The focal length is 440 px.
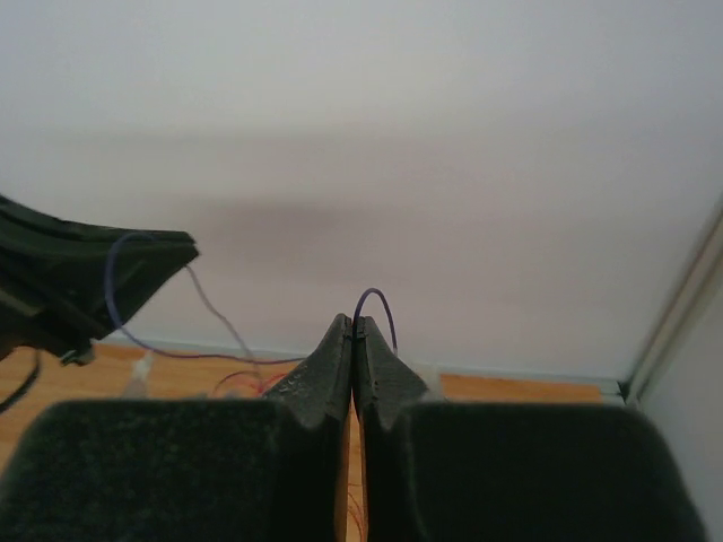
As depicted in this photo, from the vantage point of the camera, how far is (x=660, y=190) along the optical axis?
519 millimetres

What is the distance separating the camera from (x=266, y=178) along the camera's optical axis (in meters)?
0.584

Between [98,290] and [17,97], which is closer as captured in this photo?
[98,290]

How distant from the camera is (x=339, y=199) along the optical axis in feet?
1.929

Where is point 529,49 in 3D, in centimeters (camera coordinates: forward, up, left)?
(43.9, 22.1, -17.2)

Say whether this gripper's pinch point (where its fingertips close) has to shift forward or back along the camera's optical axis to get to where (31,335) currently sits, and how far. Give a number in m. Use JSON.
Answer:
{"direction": "forward", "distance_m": 0.102}

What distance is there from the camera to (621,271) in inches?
23.64

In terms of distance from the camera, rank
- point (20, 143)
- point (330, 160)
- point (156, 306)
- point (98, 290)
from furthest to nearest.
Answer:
1. point (156, 306)
2. point (20, 143)
3. point (330, 160)
4. point (98, 290)

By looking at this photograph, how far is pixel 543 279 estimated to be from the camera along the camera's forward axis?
2.061ft

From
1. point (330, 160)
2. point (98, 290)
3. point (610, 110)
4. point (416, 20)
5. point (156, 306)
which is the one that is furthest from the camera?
point (156, 306)

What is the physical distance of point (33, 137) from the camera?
23.40 inches

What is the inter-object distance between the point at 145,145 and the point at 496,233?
481 millimetres

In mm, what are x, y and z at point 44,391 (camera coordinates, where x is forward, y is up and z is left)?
(784, -222, 567)

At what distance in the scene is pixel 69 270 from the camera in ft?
0.846

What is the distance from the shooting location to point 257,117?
527 millimetres

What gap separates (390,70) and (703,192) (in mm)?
395

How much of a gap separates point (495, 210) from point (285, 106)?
0.292 meters

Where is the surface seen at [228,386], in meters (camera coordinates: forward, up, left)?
(0.767, -0.207, 0.227)

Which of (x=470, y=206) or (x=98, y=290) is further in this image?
(x=470, y=206)

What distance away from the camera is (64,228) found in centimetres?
26.8

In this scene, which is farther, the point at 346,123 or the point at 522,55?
the point at 346,123

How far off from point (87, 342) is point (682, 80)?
57.9 centimetres

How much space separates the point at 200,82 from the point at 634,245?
580 mm

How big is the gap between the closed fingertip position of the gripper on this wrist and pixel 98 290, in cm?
20.6

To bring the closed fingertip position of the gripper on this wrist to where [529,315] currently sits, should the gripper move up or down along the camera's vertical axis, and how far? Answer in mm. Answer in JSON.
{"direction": "down", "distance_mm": 54}

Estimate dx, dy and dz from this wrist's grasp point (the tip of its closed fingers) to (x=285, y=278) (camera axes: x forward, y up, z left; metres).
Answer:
(0.552, 0.003, 0.110)

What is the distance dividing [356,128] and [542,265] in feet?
1.055
